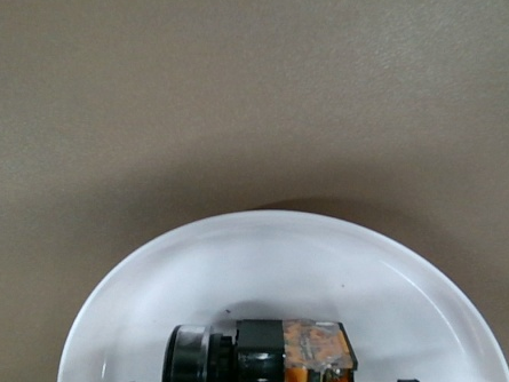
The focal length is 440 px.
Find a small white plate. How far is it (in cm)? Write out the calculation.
Location: (222, 269)
Endpoints: (63, 355), (502, 355)
Size in the image = 502 − 63 = 439 px
Real size ≈ 16.9 cm
Depth = focal length × real size / size in the image = 440 × 16.9 / 439 = 16.9 cm
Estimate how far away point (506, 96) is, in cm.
15.9
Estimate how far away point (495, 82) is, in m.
0.158
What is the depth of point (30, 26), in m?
0.168
